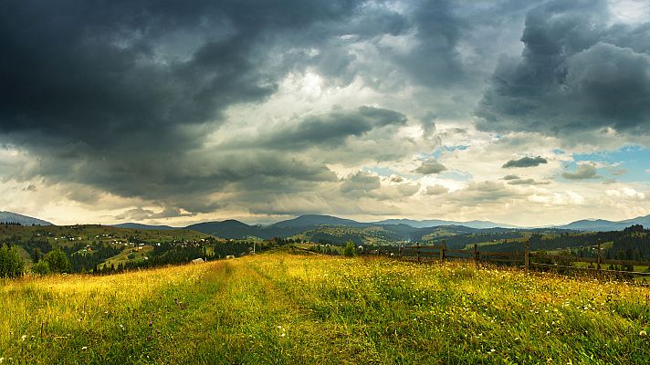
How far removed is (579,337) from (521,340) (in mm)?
1279

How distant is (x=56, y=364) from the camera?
773 centimetres

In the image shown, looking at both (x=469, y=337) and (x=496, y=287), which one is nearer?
(x=469, y=337)

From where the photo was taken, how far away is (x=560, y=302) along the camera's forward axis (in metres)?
10.1

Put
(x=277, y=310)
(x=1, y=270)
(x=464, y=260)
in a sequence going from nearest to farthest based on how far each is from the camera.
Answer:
(x=277, y=310) < (x=464, y=260) < (x=1, y=270)

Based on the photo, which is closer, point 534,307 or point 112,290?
point 534,307

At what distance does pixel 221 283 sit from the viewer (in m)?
20.3

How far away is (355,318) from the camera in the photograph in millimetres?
10633

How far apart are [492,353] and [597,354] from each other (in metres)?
1.99

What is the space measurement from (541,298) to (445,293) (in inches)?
116

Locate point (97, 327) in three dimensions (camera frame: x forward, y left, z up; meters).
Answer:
(10.38, 6.97, -4.43)

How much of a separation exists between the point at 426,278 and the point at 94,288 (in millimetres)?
15463

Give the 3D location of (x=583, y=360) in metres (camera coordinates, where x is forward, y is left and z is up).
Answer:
(6.34, -4.84, -3.34)

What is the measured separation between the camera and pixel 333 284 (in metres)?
15.6

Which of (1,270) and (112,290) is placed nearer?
(112,290)

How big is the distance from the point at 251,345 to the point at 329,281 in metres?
8.47

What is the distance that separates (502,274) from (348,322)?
1112cm

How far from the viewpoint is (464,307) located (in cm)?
1053

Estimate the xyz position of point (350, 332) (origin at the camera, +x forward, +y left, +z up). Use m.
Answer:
(9.05, -0.67, -4.00)

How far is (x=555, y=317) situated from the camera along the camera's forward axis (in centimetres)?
870

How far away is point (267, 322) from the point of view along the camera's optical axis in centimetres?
1061

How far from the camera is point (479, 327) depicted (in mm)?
8781

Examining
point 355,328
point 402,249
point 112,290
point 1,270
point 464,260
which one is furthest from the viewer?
point 1,270
